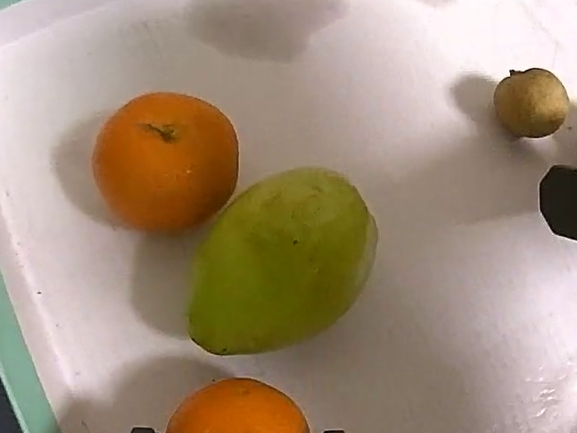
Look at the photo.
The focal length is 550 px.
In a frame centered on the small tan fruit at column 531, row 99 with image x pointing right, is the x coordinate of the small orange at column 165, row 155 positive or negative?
negative
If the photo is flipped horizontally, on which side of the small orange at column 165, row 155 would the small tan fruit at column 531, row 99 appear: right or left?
left
